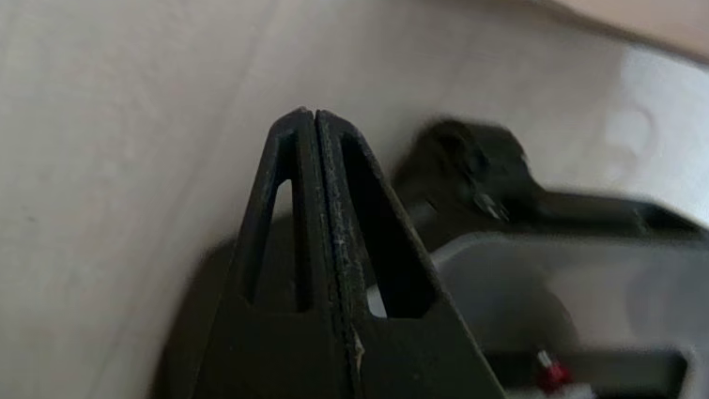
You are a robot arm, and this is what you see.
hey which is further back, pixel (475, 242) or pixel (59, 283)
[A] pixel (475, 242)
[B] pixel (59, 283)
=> [B] pixel (59, 283)
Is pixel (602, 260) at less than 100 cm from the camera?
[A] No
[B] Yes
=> [B] Yes
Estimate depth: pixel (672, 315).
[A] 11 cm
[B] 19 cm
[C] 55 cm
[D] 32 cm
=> [C] 55 cm
